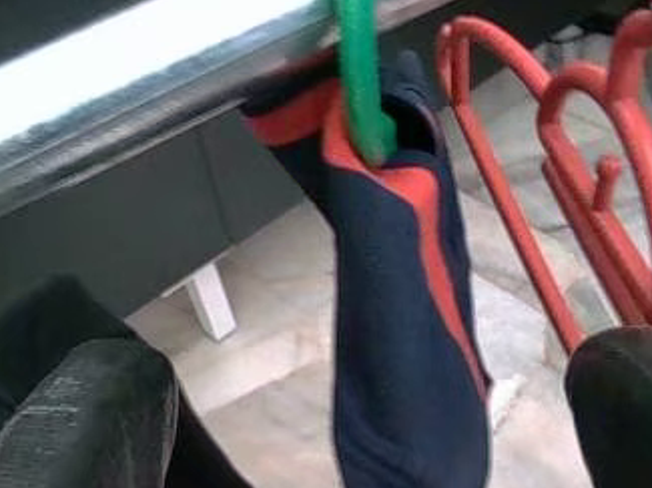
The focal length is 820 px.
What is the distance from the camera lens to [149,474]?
0.287ft

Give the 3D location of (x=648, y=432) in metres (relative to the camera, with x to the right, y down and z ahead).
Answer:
(0.033, 0.019, 0.081)

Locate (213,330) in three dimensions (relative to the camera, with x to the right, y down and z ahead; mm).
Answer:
(-172, 134, 1241)

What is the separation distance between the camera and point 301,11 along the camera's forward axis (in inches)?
5.00

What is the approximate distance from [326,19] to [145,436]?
7.2 cm

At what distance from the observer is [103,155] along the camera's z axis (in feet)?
0.411

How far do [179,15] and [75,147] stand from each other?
25mm

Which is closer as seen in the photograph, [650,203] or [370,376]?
[370,376]

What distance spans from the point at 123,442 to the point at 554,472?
101.3 cm

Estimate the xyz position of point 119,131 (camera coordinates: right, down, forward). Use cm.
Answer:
(-3.1, -1.7, 12.3)

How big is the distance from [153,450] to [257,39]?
66 millimetres

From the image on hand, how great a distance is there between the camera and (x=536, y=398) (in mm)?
1084

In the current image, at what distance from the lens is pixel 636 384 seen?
85mm

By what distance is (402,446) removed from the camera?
0.434 feet

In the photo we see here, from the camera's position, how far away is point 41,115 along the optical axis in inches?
4.67

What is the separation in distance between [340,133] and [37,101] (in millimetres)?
46

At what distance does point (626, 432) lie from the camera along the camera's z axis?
87 millimetres

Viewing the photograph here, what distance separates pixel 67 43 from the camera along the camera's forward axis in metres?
0.121

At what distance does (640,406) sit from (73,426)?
57 mm
